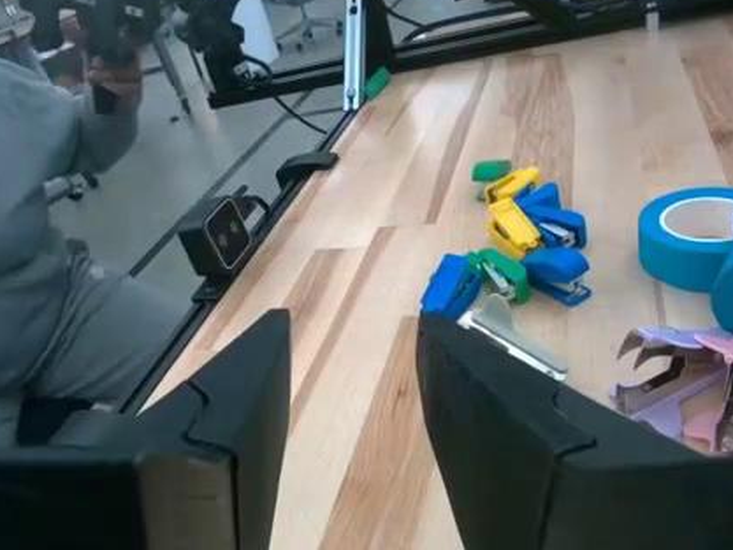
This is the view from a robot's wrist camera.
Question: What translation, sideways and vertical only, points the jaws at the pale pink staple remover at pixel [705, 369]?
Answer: Shift 15.8 cm to the right and 7.9 cm down.

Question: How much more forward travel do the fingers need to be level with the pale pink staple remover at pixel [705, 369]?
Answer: 10.7 cm more.

